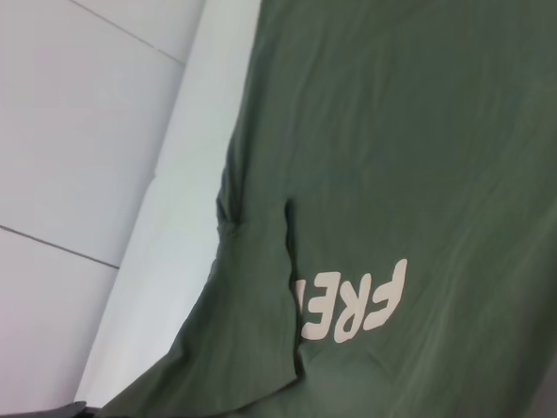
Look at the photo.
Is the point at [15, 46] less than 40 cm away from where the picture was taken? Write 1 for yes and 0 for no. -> 0
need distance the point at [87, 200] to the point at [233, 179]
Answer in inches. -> about 14.9 in
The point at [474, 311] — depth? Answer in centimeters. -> about 31.1 cm
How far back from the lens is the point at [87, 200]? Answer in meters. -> about 0.912 m
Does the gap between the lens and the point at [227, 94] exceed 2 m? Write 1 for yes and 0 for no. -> 0
